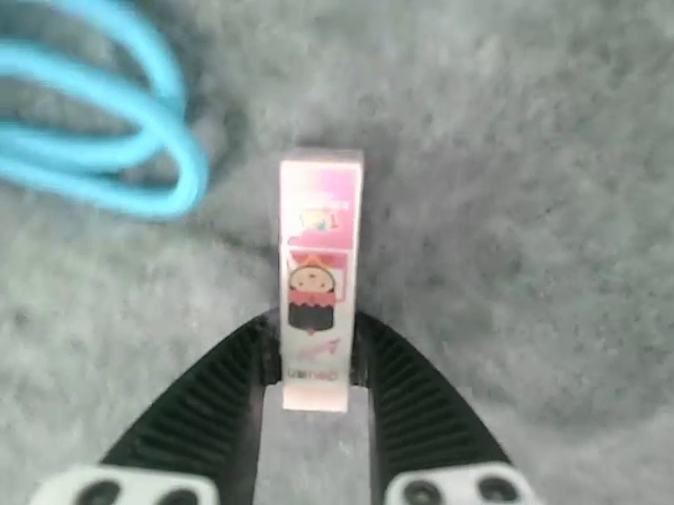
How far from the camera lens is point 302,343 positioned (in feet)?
0.367

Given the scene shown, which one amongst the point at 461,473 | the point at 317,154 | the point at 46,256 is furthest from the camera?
the point at 46,256

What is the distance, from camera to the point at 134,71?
0.096m

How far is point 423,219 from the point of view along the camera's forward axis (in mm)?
109

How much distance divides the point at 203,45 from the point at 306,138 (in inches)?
1.05

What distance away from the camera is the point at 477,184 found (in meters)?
0.105

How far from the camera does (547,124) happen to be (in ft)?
0.324

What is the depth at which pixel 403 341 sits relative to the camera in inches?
4.54

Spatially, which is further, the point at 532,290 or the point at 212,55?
the point at 532,290

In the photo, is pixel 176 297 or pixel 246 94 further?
pixel 176 297

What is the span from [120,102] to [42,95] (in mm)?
20

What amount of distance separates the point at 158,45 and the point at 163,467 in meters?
0.075

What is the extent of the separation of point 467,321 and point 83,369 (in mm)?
106

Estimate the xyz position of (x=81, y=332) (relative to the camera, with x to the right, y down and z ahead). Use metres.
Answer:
(-0.071, 0.021, 0.127)

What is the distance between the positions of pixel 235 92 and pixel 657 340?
12.0 centimetres

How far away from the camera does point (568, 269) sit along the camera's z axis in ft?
0.375

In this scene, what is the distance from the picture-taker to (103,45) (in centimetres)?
9.4

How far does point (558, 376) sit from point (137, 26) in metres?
0.129

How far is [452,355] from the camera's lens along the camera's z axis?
0.127 m

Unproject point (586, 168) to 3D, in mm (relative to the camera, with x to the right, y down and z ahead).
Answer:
(52, -18, 103)

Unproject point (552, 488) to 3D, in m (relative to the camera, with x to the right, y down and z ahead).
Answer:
(0.065, 0.074, 0.150)

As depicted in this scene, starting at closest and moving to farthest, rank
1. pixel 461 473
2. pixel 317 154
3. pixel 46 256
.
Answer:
pixel 461 473 < pixel 317 154 < pixel 46 256
